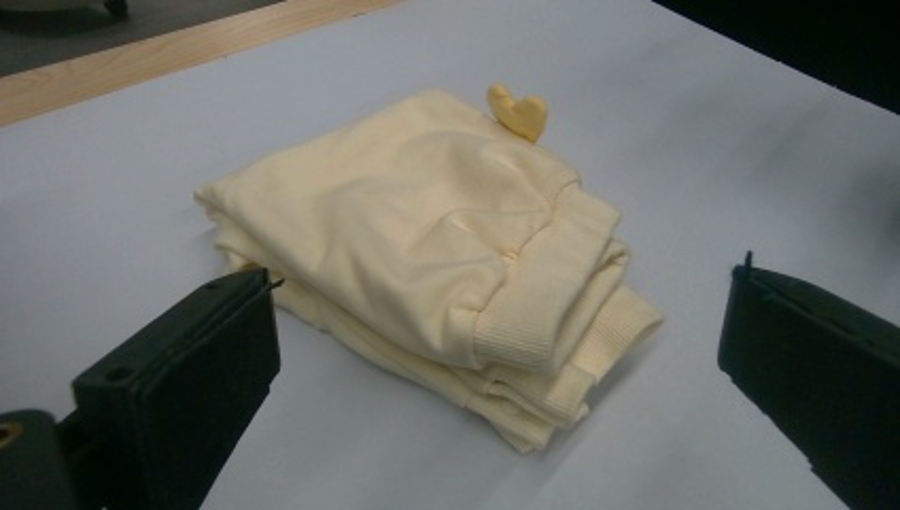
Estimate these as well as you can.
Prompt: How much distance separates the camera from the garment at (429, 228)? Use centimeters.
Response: roughly 21.3 centimeters

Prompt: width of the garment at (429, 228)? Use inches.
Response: roughly 7.7 inches

